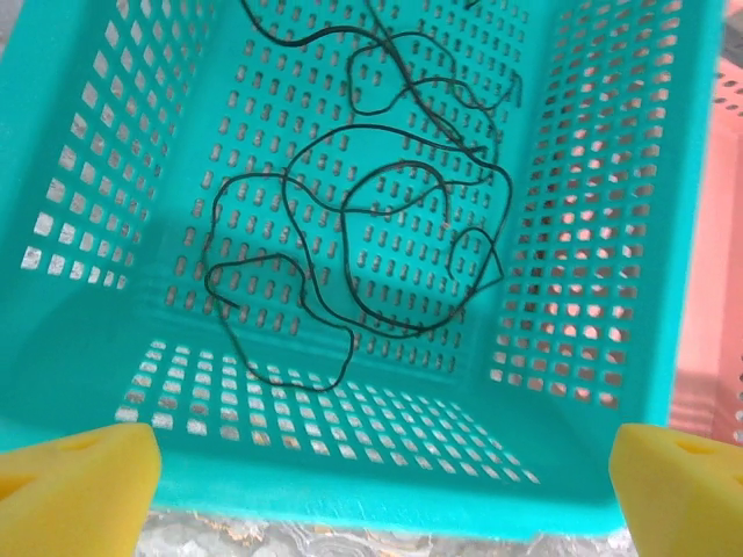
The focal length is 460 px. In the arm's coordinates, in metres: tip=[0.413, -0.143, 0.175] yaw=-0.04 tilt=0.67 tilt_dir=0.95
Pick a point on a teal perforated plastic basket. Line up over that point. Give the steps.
Teal perforated plastic basket: pixel (105, 290)
Going straight down, the gripper lands at: (278, 383)
Gap right in the image ≈ -0.070 m
Gap up in the image ≈ 0.039 m
Image right, in the arm's axes = (cos(yaw), sin(yaw)) = (cos(-0.04), sin(-0.04)) = (0.999, -0.040)
Image up, in the arm's axes = (-sin(yaw), cos(yaw)) = (0.040, 0.999)
Move = gap right · image right + gap up · image up = -0.070 · (0.999, -0.040) + 0.039 · (0.040, 0.999) = (-0.068, 0.042) m
New position = tip + move = (0.413, -0.143) + (-0.068, 0.042) = (0.345, -0.101) m
Length of the move = √((-0.068)² + 0.042²) = 0.080 m
Lined up before the move (within 0.02 m)? 0.080 ≥ 0.02, so no
